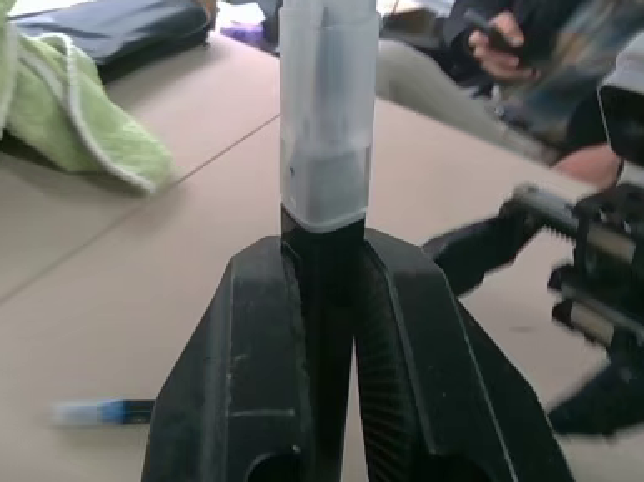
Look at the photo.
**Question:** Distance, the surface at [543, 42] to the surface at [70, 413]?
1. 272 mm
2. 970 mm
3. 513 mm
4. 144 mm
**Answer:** 2

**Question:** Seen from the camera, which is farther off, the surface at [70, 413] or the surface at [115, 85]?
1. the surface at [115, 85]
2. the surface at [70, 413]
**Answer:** 1

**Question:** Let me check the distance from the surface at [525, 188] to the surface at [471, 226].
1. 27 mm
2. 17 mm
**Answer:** 1

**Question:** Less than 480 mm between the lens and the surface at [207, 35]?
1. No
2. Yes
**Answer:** 1

